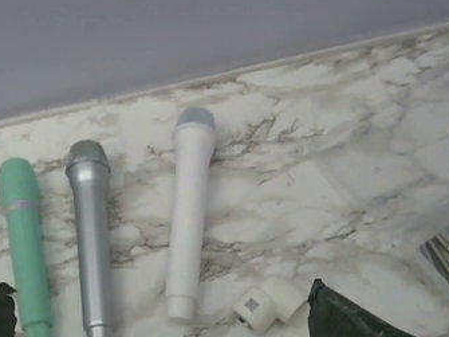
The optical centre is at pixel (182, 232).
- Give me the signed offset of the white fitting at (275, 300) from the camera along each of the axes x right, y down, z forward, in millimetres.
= (82, 59, 463)
